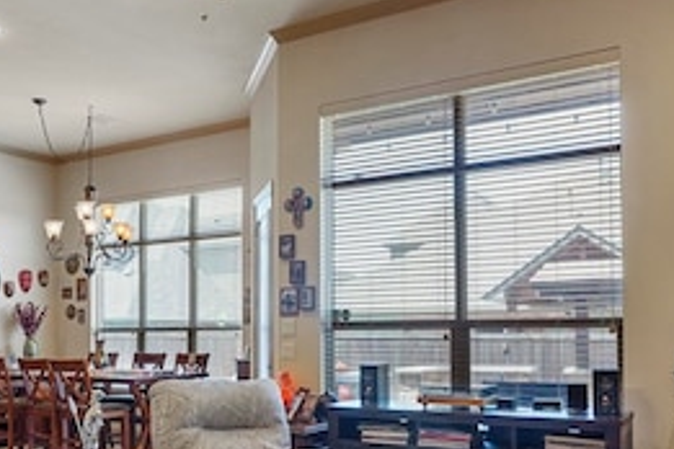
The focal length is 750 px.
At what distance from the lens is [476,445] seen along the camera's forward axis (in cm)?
422

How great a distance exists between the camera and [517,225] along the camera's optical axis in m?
4.83

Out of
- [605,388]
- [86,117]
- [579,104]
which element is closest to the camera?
[605,388]

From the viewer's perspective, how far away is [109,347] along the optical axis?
877 centimetres

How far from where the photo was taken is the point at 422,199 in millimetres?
5171

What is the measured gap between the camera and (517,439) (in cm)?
413

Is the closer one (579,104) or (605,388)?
(605,388)

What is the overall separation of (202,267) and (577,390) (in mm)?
5053

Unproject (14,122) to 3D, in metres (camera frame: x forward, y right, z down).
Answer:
(7.77, -3.34, -1.02)

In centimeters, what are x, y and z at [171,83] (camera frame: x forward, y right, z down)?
(678, -148, -121)

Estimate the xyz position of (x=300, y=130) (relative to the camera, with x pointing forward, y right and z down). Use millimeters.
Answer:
(5548, -276, -652)

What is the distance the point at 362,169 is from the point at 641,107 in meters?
1.81

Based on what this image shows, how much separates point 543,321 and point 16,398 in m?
4.96

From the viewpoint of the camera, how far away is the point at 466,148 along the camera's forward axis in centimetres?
507

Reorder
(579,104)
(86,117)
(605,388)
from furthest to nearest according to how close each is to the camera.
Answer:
(86,117)
(579,104)
(605,388)

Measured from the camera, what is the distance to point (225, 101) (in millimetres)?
7391

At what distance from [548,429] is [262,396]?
157 centimetres

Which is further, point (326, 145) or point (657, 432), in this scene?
point (326, 145)

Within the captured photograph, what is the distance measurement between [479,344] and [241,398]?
5.54 ft

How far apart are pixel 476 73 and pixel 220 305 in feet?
14.0

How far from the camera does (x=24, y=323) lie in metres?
8.36

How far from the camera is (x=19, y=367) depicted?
744 cm

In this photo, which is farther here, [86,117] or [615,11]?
[86,117]
